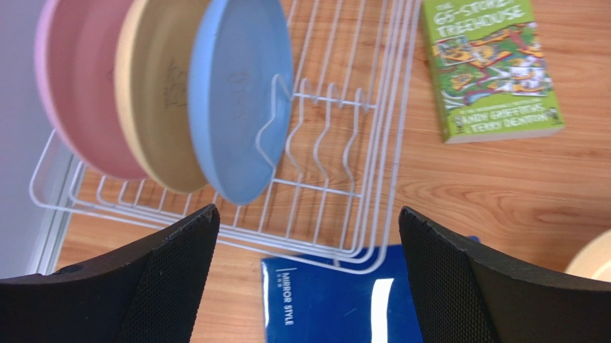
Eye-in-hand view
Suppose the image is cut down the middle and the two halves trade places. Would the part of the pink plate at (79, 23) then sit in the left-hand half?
no
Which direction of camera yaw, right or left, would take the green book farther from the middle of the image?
left
